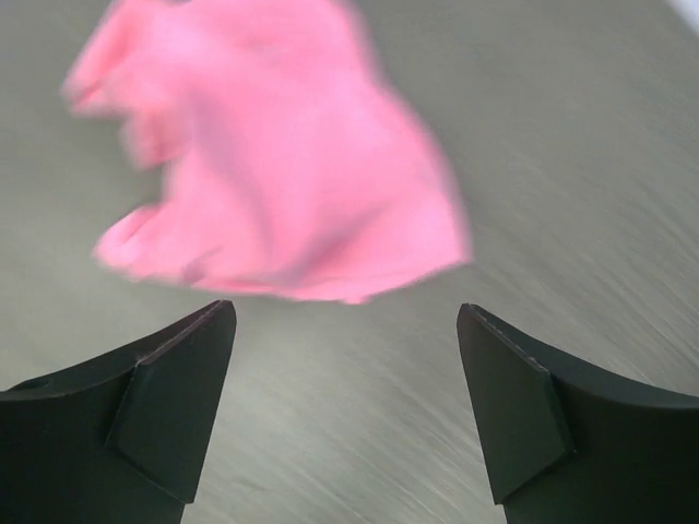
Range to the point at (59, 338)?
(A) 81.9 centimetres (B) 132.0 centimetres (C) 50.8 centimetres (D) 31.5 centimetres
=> D
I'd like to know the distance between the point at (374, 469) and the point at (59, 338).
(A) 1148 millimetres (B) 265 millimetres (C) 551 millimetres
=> B
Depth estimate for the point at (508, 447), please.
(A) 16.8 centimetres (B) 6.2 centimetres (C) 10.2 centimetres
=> C
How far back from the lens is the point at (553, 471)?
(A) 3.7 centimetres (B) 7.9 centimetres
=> B
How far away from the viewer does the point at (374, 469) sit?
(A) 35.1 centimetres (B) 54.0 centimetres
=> A
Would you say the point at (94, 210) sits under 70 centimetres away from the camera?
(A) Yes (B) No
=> A
